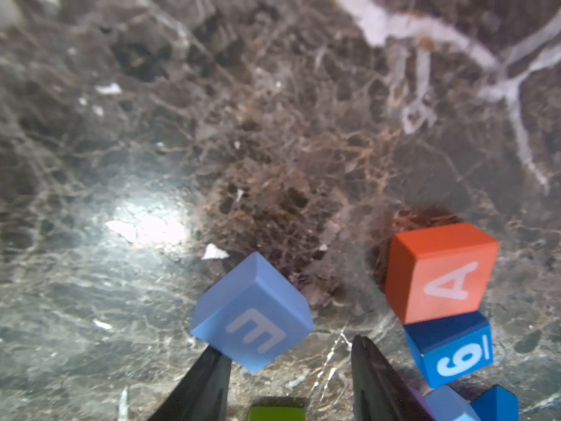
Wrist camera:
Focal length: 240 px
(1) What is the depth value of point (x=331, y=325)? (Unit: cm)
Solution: 10 centimeters
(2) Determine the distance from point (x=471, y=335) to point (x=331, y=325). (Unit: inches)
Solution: 2 inches
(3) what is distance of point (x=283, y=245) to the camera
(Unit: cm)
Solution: 8 centimeters
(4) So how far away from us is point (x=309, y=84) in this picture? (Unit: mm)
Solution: 66 millimeters
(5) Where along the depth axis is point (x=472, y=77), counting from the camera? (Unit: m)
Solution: 0.07 meters
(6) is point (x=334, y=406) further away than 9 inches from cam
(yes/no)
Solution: no
